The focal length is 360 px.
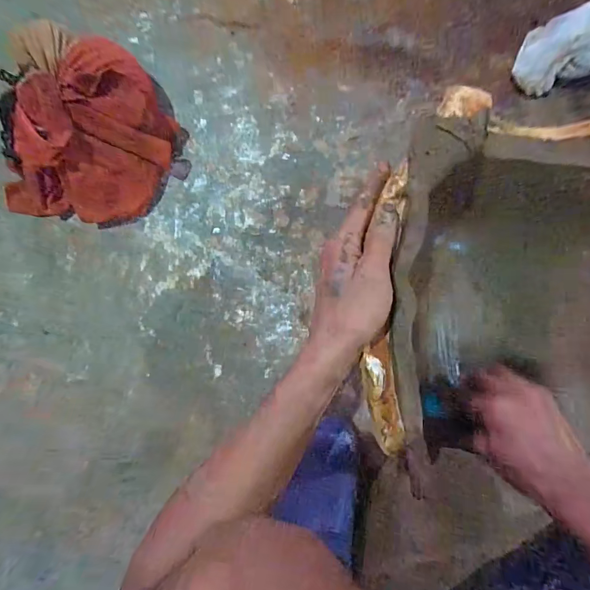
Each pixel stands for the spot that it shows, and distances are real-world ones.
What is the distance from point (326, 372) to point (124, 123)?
0.367 metres

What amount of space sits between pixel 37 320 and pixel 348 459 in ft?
1.479

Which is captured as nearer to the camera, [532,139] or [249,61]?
[532,139]

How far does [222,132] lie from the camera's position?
47.7 cm

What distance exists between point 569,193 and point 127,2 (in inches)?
23.00

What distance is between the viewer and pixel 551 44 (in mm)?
424

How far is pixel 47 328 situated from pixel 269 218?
13.45 inches

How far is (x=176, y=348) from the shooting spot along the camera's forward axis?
491mm

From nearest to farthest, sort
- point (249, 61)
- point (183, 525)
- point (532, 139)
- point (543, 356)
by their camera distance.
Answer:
point (183, 525), point (532, 139), point (543, 356), point (249, 61)

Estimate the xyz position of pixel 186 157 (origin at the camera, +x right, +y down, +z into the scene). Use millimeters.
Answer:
(-146, -186, 479)

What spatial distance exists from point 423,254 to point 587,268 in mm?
165

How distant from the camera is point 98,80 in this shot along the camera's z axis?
0.378 m

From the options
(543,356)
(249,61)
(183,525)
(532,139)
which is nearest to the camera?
(183,525)

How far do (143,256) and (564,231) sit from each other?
50.7 centimetres

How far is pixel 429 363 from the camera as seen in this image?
1.478 ft

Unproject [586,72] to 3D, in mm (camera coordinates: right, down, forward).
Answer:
(358, -273, 444)

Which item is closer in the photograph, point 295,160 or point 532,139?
point 532,139

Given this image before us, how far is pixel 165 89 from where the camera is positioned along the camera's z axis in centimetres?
47.3

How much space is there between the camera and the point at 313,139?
0.480m

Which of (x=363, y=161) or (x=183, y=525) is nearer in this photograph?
(x=183, y=525)

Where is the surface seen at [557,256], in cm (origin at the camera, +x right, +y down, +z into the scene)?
(29.2, -4.2, 40.5)

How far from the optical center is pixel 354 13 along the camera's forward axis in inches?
18.66

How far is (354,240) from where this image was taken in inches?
11.59
